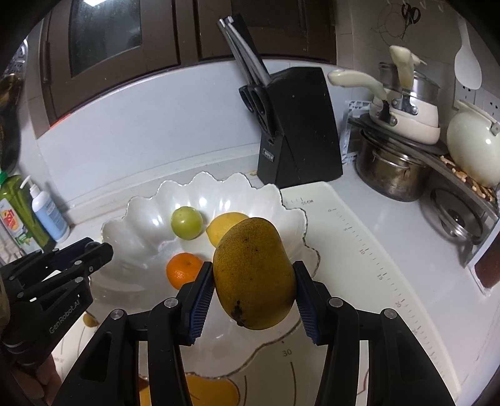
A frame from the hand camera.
If the image centre were the origin and the x-axis pointed left, would the white scalloped bowl at pixel (132, 284)'s x value be positive or negative?
Answer:
positive
Compared with the spot now at the image centre, does the white scalloped bowl at pixel (132, 284) slip out of the picture earlier or later when the camera turns left?
Answer:
later
Scanning the photo from top to bottom, which of the knife block at pixel (301, 152) or the mango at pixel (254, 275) would you reach last?
Answer:
the mango
